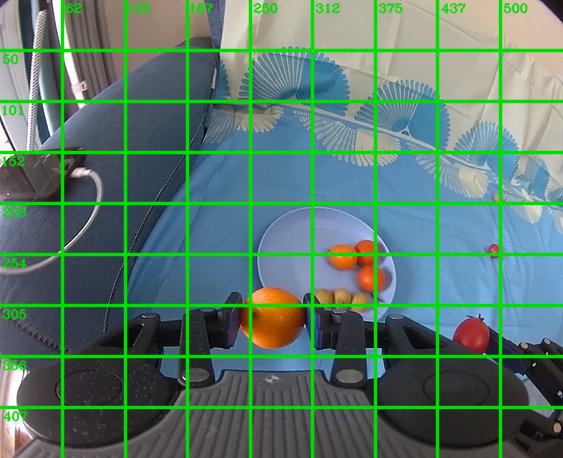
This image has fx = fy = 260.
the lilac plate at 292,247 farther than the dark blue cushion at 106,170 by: 11.9 cm
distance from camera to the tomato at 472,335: 13.1 cm
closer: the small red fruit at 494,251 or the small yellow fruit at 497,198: The small red fruit
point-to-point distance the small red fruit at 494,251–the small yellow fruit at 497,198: 21.2 cm
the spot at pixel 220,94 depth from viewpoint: 53.0 cm
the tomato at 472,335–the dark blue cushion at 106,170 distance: 37.9 cm
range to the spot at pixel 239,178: 44.4 cm
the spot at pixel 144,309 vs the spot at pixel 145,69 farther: The spot at pixel 145,69
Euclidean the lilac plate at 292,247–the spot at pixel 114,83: 43.8 cm
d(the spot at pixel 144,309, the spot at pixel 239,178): 26.5 cm
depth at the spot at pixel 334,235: 39.0 cm
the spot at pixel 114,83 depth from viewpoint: 35.6 cm
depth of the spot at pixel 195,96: 44.6 cm
